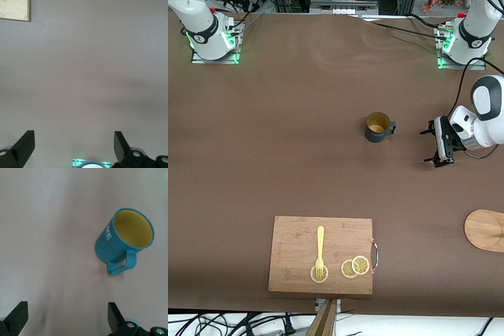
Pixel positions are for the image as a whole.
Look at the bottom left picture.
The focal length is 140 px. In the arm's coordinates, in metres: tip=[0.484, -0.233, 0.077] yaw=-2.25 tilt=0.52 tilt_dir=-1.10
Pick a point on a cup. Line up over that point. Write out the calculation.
Cup: at (123, 243)
Going straight down, the gripper lands at: (60, 305)
Offset right in the image ~ 0.088 m
Offset up in the image ~ 0.090 m
Image right, in the arm's axes = (cos(yaw), sin(yaw)) = (cos(-2.25), sin(-2.25)) = (-0.628, -0.778)
Image up, in the arm's axes = (-sin(yaw), cos(yaw)) = (0.778, -0.628)
Move = offset right * image right + offset up * image up = 0.088 * (-0.628, -0.778) + 0.090 * (0.778, -0.628) = (0.015, -0.125) m
Target = tip + move = (0.484, -0.233) + (0.015, -0.125) = (0.499, -0.358) m
Length of the move = sqrt(0.015**2 + (-0.125)**2) = 0.126 m
Lined up already (within 0.02 m)? 0.126 >= 0.02, so no
